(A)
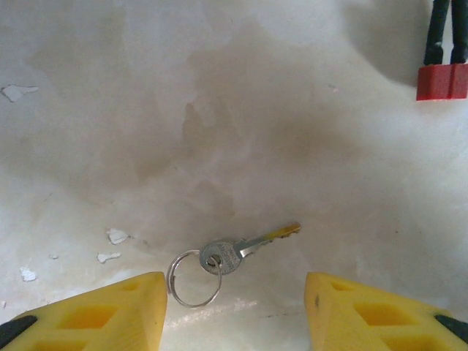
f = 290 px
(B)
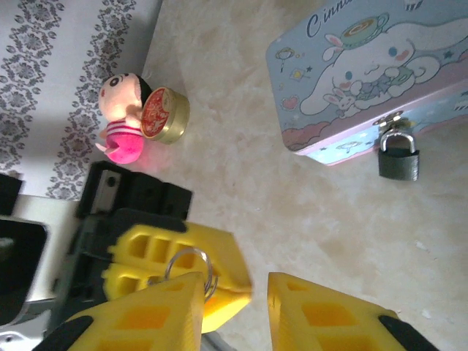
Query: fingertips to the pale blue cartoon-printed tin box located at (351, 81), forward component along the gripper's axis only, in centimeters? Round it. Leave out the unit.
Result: 18
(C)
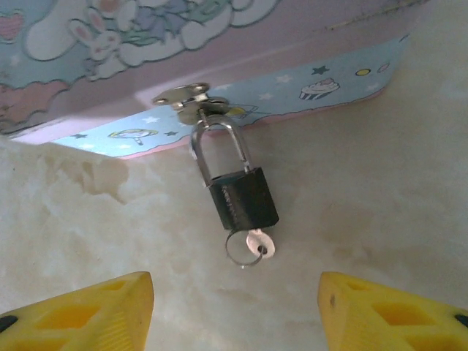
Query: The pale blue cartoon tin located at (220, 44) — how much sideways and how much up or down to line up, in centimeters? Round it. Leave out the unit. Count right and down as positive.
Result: -1, -7
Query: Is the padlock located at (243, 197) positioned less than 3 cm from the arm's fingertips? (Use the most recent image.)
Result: No.
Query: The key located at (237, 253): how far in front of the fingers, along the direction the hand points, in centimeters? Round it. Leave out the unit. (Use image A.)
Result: 2
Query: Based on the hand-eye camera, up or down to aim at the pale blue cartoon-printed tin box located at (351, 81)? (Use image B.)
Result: up
